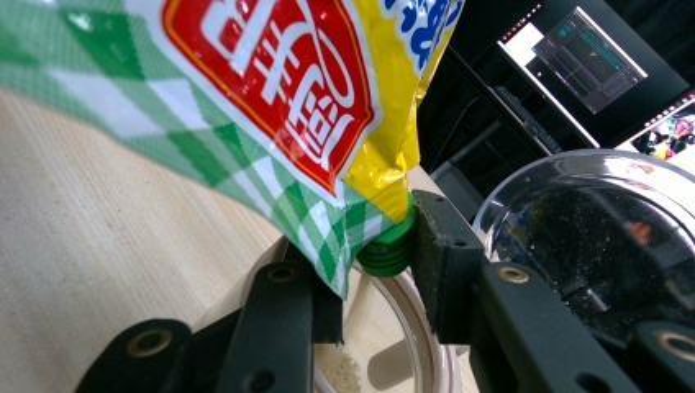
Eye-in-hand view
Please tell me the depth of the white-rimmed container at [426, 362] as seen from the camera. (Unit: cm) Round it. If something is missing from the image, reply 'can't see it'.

Approximately 11 cm

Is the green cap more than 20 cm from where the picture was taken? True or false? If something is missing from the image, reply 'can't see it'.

False

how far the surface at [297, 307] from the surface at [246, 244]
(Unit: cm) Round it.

Approximately 17 cm

